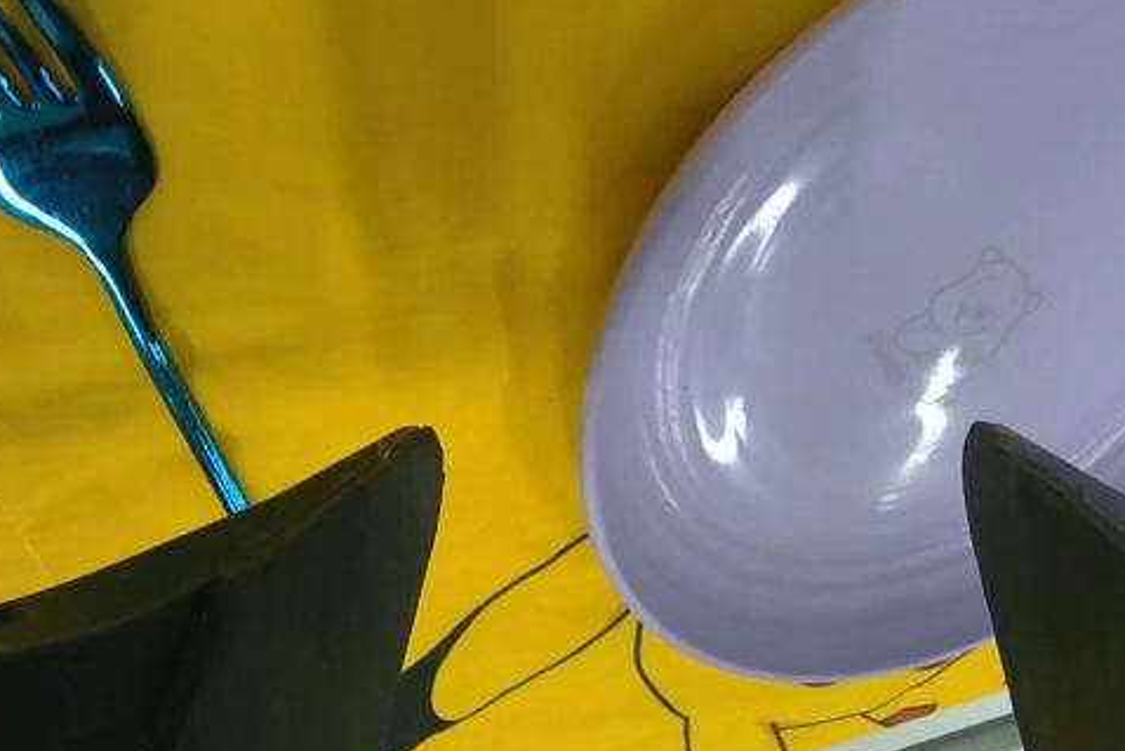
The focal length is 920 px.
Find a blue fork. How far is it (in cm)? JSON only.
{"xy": [55, 147], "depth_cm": 13.4}
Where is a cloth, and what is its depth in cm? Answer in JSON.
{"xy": [427, 17], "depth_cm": 14.3}
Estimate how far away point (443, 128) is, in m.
0.153
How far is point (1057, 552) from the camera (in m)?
0.109
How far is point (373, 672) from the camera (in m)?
0.119
